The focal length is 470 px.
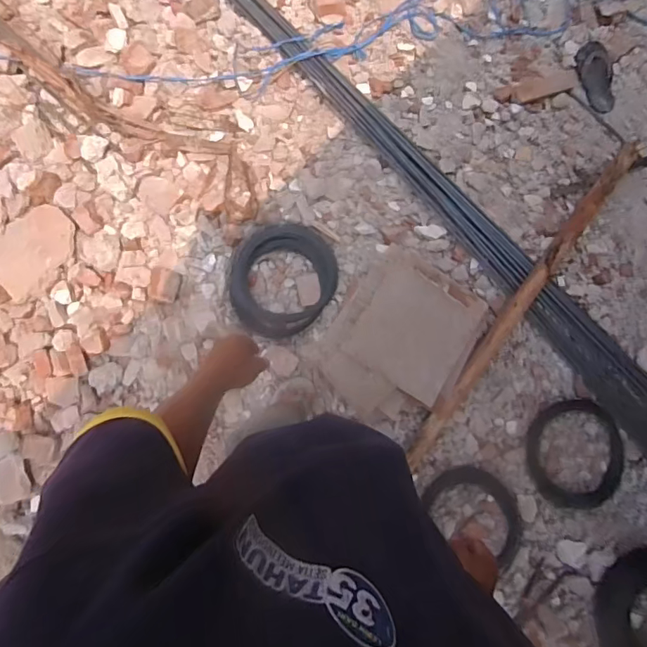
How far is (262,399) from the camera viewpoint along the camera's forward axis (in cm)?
136.2

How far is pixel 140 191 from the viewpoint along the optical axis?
1.477 meters

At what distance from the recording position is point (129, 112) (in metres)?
1.480

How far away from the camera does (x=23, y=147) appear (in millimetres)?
1474

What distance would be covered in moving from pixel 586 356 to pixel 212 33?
61.52 inches

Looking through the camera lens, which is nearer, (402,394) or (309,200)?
(402,394)

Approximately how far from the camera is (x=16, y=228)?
142.2 cm

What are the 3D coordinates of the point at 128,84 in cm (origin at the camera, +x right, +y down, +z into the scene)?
(-63.8, -78.7, 150.5)

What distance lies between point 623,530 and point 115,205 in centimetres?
178.3

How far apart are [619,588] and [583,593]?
0.109 m

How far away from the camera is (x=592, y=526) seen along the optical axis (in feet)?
4.367

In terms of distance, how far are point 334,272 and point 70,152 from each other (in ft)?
3.044

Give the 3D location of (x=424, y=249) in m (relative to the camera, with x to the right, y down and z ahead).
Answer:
(0.313, -0.231, 1.426)

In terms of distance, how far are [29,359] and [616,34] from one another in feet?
6.936

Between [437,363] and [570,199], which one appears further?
[570,199]

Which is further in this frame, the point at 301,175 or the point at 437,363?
the point at 301,175

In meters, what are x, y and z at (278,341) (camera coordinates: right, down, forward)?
(-0.133, 0.051, 1.396)

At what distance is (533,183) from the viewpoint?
148.5 cm

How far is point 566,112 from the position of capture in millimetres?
1490

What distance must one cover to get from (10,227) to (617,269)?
1.867m

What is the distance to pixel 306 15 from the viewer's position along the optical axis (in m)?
1.511
